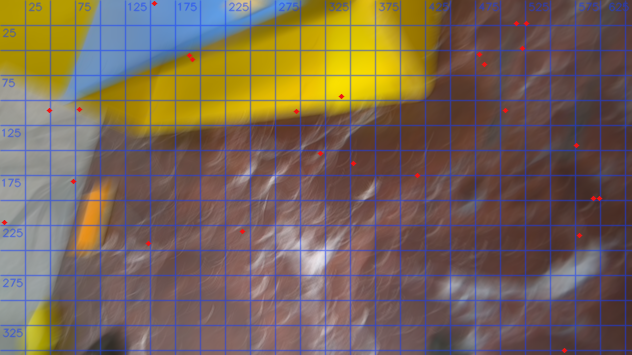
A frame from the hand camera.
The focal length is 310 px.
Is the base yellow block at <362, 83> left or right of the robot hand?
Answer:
Hmm, right.
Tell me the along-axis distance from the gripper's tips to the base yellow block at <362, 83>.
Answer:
Still 203 millimetres.
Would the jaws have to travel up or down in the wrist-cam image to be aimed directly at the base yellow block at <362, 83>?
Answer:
Looks like up.
